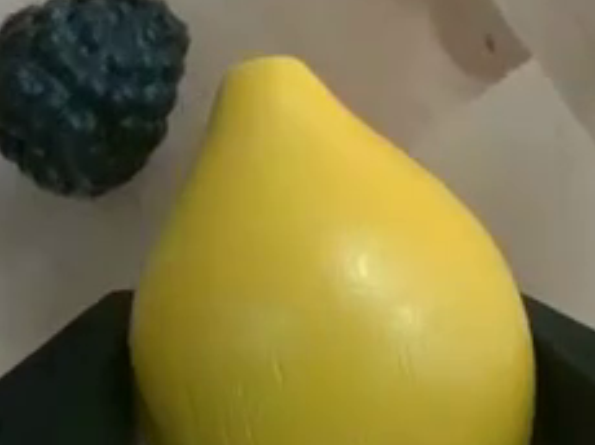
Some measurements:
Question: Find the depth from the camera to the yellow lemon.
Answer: around 3.2in

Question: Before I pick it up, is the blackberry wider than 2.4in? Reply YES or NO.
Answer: NO

